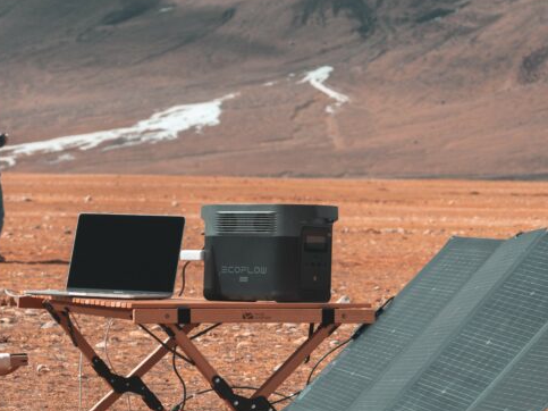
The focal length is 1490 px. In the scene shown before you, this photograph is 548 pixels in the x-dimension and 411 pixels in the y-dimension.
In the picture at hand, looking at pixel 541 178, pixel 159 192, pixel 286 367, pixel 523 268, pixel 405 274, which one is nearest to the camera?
pixel 286 367

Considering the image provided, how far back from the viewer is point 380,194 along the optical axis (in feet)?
158

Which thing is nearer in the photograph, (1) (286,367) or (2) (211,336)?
(1) (286,367)

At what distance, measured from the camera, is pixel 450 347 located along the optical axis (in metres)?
6.90

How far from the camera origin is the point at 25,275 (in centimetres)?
1487

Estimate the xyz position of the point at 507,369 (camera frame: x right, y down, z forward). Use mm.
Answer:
(1008, 707, 6533)

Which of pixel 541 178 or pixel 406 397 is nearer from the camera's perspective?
pixel 406 397

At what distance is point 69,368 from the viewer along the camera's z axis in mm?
9165

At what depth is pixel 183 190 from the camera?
47.7 meters

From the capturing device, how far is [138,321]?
5.75m

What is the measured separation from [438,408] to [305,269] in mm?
1173

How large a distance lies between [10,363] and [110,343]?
3.98 metres

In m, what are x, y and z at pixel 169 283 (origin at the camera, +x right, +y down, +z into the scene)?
(-0.43, 0.32, 6.06)

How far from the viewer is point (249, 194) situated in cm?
4559

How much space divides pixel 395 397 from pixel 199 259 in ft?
4.78

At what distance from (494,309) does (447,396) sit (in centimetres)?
53

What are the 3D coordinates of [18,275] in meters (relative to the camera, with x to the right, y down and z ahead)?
(-2.56, 0.70, 14.85)

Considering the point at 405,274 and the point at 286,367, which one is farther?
the point at 405,274

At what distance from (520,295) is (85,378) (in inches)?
120

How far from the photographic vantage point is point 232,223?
5.81m

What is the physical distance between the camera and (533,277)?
698 centimetres

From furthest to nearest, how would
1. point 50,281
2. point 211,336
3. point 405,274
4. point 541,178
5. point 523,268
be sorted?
point 541,178, point 405,274, point 50,281, point 211,336, point 523,268

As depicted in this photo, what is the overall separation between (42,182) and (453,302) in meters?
49.9
